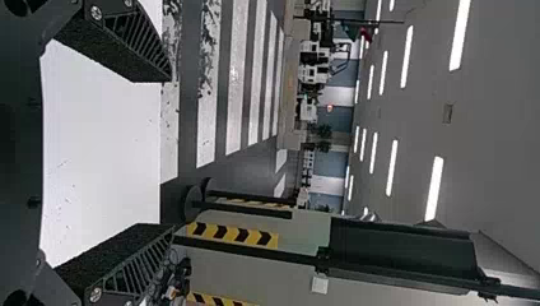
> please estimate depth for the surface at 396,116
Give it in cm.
635
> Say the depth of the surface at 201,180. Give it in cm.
262
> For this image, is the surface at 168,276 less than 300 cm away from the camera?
Yes.
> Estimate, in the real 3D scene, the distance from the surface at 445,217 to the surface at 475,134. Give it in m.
1.13
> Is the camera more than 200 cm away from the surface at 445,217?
Yes.
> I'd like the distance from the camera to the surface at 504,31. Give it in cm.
265
